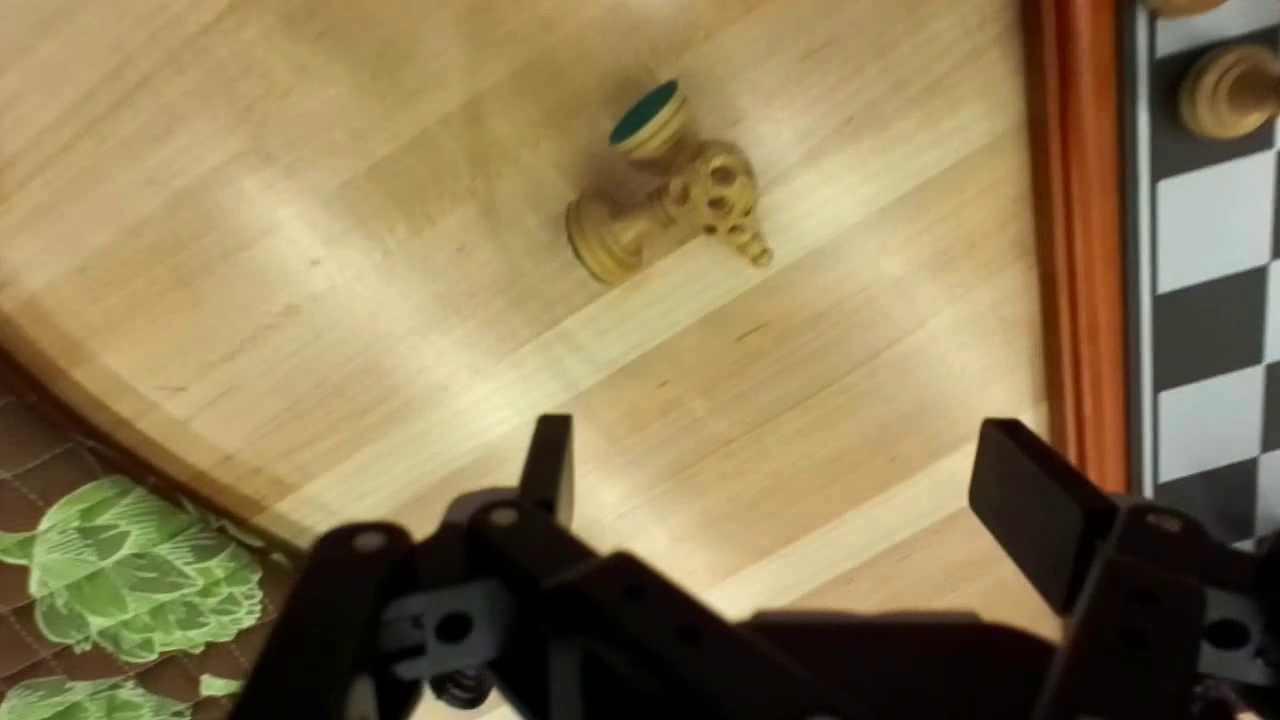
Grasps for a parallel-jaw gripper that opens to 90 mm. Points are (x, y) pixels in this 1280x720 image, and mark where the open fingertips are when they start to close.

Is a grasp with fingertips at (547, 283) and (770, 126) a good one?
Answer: Yes

